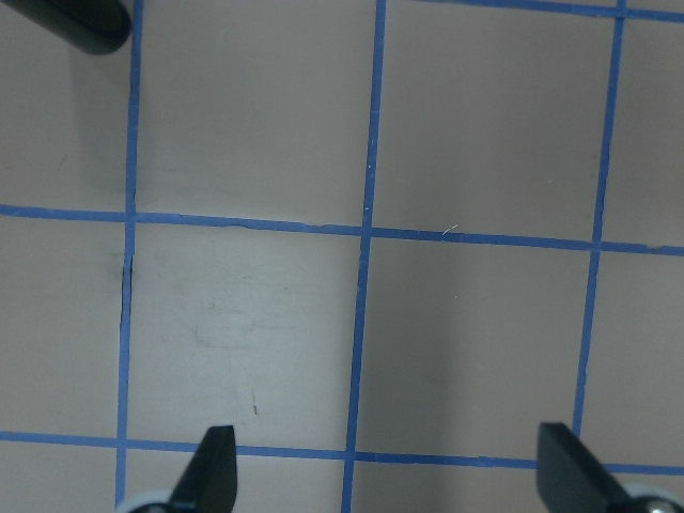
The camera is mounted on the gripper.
depth to pixel x=204, y=84 - 496 millimeters
distance from camera to pixel x=336, y=200 - 508 millimeters
pixel x=632, y=182 observed depth - 514 millimeters
distance camera to pixel x=362, y=359 - 520 millimeters
pixel x=270, y=463 depth value - 525 millimeters
